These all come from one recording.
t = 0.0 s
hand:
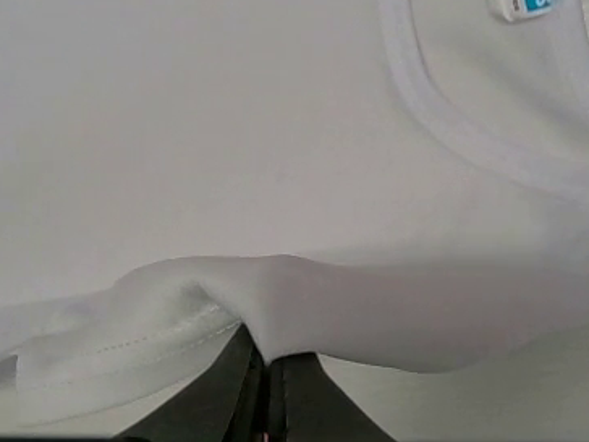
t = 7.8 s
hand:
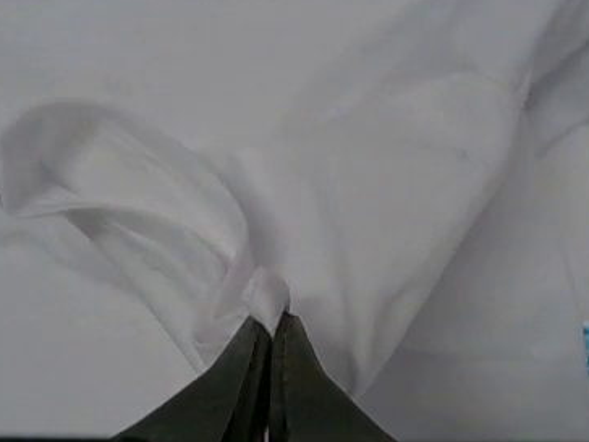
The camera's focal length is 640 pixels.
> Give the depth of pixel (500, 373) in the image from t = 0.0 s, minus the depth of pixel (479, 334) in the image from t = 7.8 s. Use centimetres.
4.8 cm
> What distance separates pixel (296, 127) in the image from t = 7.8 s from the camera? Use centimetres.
24.9 cm
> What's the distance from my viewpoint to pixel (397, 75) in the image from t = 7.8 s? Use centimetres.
23.9 cm
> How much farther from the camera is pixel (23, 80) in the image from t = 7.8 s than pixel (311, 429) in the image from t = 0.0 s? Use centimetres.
20.6 cm
